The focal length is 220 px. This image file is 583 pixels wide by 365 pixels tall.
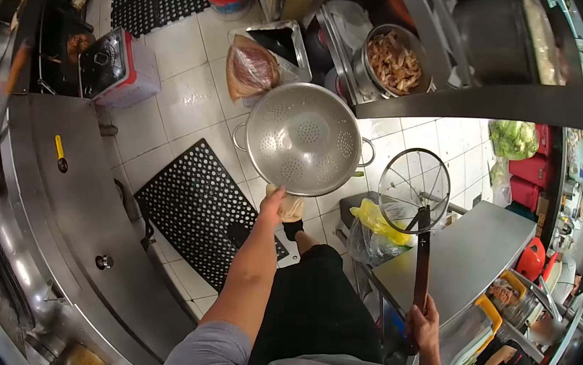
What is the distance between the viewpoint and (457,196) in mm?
1292

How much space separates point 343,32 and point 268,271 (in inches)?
23.19

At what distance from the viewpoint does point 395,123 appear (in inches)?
43.35

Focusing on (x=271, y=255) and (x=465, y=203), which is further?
(x=465, y=203)

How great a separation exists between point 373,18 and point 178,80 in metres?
0.845

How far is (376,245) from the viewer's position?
2.462 ft

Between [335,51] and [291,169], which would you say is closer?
[335,51]

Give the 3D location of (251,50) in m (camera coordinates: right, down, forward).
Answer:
(-0.106, -0.358, 0.515)

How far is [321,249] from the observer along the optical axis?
70.7 cm

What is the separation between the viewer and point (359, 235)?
0.836 meters

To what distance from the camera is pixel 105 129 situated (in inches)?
30.07

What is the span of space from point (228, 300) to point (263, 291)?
2.74 inches

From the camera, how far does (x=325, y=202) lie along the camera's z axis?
3.662ft

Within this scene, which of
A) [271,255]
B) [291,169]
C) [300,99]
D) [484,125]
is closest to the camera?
[271,255]

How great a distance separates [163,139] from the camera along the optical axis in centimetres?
90.8

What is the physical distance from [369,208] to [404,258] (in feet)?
0.866

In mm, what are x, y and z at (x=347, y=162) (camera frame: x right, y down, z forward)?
(161, -57, 621)

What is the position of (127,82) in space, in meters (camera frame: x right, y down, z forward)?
(-0.554, -0.335, 0.532)

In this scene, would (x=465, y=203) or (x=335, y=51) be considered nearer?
(x=335, y=51)

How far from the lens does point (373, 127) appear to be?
112.8 cm

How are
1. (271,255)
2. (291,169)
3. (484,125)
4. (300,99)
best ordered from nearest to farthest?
1. (271,255)
2. (300,99)
3. (291,169)
4. (484,125)

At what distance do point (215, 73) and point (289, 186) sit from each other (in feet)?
2.063

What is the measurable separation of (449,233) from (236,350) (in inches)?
33.95
